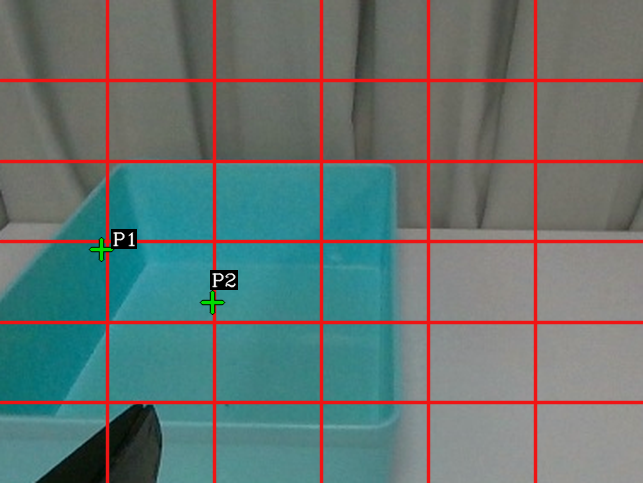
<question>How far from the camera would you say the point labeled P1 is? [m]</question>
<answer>0.553</answer>
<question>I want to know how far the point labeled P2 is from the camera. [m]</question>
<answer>0.591</answer>
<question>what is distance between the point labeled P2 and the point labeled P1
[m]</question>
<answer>0.101</answer>
